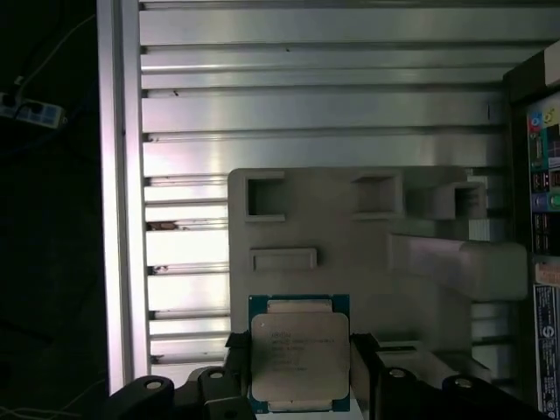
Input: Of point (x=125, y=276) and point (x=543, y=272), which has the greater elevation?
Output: Point (x=543, y=272) is higher.
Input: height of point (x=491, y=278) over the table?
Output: Its height is 0.144 meters.
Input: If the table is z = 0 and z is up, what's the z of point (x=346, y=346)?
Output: Its height is 0.167 meters.
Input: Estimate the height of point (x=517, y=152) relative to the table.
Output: It's 0.017 meters up.
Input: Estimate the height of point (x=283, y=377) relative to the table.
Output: It's 0.168 meters up.
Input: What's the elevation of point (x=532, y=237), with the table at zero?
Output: It's 0.017 meters up.
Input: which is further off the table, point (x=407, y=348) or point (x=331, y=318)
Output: Point (x=331, y=318) is higher.
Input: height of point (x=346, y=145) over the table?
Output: It's 0.000 meters up.
